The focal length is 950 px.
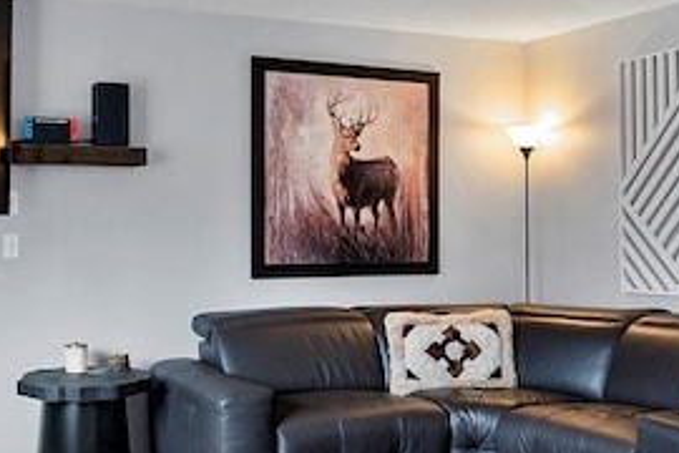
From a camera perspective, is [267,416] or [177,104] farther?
[177,104]

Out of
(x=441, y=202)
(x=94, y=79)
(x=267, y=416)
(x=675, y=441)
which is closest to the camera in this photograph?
(x=675, y=441)

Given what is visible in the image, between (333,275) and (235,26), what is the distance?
4.74 ft

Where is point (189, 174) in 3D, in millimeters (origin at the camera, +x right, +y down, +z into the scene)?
(-774, -265, 4967)

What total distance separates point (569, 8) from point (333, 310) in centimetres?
200

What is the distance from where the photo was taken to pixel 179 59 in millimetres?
4936

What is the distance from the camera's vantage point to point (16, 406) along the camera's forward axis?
4.57 metres

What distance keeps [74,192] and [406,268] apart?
192 cm

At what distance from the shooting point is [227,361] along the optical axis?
15.1ft

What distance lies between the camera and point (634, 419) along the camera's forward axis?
12.7 ft

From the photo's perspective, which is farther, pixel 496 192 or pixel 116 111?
pixel 496 192

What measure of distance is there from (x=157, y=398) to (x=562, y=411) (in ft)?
6.33

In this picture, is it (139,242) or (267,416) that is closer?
(267,416)

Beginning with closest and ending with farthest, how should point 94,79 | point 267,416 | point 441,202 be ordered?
1. point 267,416
2. point 94,79
3. point 441,202

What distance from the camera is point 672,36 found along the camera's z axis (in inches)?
192

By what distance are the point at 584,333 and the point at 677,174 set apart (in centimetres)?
93

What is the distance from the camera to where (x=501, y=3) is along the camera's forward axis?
4.80 meters

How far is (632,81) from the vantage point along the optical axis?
510 cm

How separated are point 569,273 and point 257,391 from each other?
230 cm

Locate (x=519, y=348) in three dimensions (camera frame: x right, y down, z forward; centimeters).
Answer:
(95, 65, 502)

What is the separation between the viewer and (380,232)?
5.43 m

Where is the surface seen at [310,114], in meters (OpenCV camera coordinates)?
(-0.16, -0.61, 5.23)

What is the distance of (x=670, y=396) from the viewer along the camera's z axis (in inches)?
167
